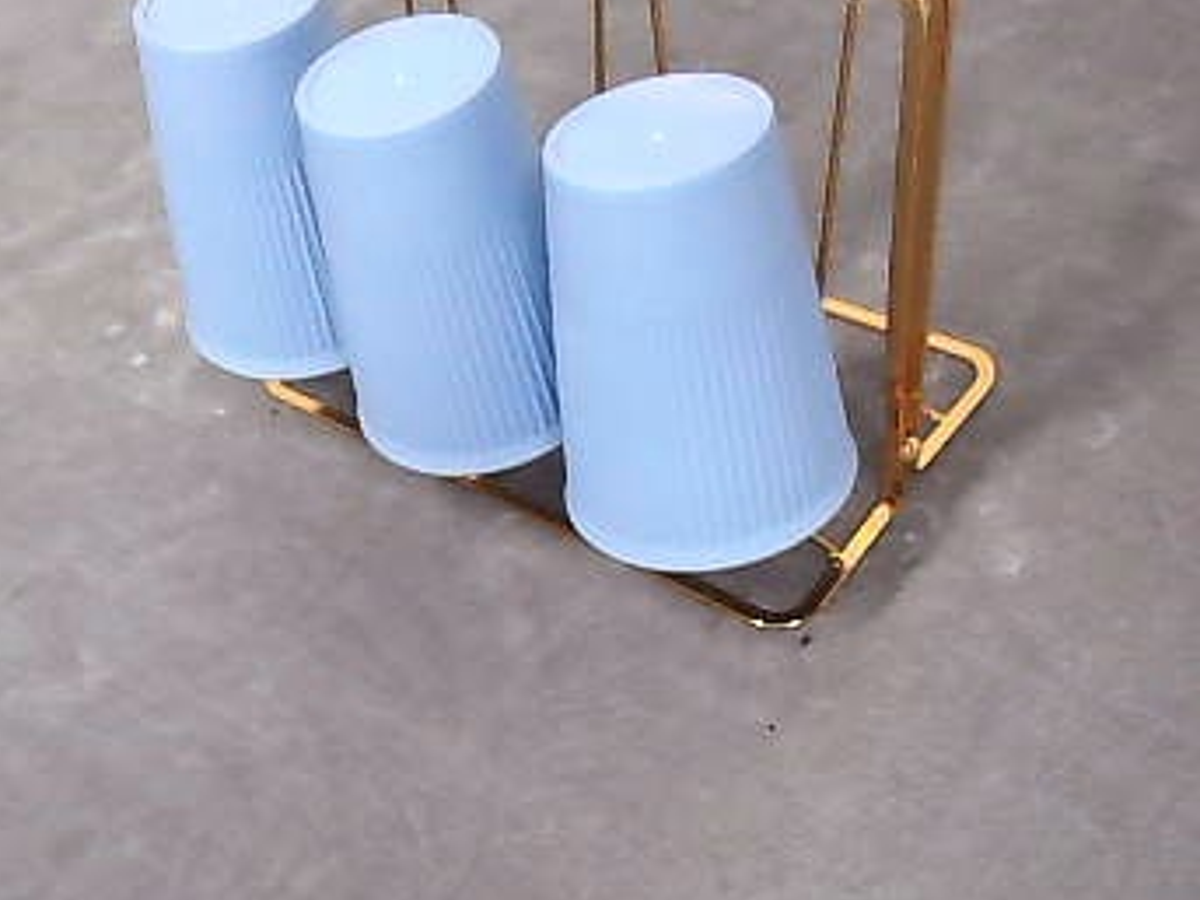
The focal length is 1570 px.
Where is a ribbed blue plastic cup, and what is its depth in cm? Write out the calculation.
Pixel: (711, 450)
Opposite edges: (679, 74), (719, 566)
Span in pixels = sqrt((719 - 679)^2 + (566 - 74)^2) = 494 px
True span ≈ 12.4 cm
Distance = focal length * true span / span in pixels = 1570 * 12.4 / 494 = 39.4 cm
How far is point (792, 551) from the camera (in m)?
0.478
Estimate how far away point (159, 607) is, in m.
0.521
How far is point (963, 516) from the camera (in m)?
0.476
